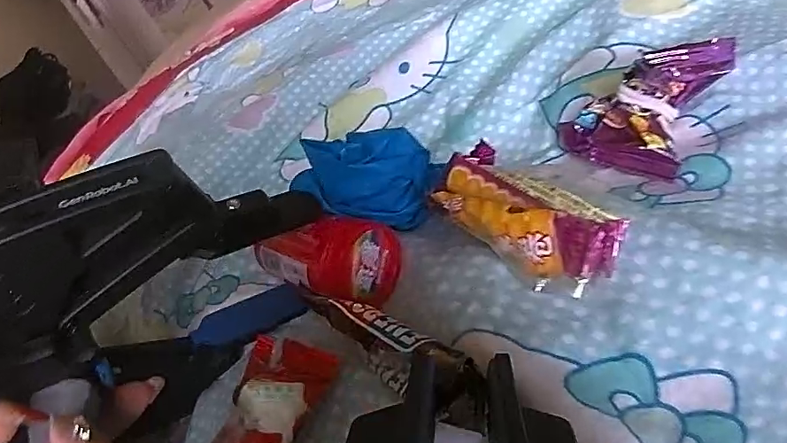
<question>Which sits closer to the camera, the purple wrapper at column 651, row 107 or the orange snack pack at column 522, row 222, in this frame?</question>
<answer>Closer: the orange snack pack</answer>
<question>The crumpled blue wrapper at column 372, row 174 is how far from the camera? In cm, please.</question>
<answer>It's roughly 19.1 cm from the lens.</answer>
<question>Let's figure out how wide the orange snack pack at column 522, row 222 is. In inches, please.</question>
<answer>roughly 1.0 in</answer>
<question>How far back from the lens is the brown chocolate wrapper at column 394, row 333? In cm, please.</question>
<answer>About 14.8 cm.</answer>
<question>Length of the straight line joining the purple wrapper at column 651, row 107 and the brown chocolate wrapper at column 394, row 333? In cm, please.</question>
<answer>Roughly 13.4 cm in a straight line.</answer>
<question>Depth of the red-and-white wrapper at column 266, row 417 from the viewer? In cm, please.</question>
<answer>15.5 cm from the camera.</answer>
